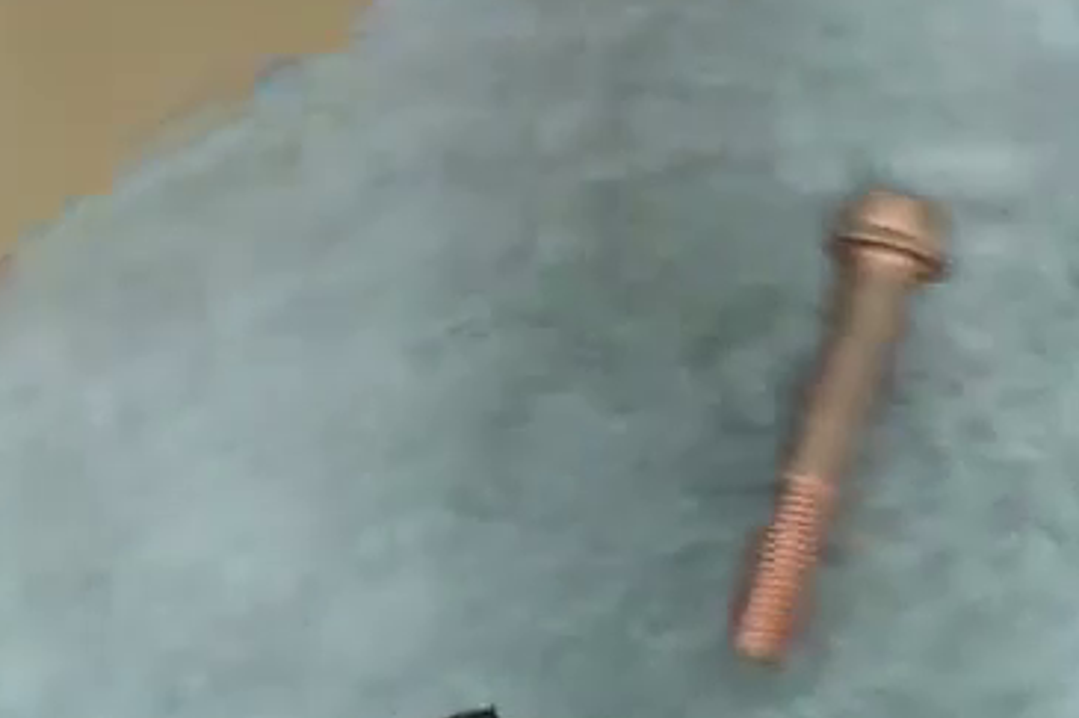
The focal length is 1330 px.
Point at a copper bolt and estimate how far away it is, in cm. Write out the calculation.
Position in the image: (891, 237)
Endpoints: (753, 656), (906, 196)
Size in the image = √((906 − 753)² + (656 − 196)²) = 485 px
True size ≈ 7.5 cm
Distance from the camera = focal length × true size ÷ size in the image = 1330 × 7.5 ÷ 485 = 20.6 cm
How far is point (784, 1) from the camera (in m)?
0.23
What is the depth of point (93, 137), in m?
0.21
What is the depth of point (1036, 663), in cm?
21.4
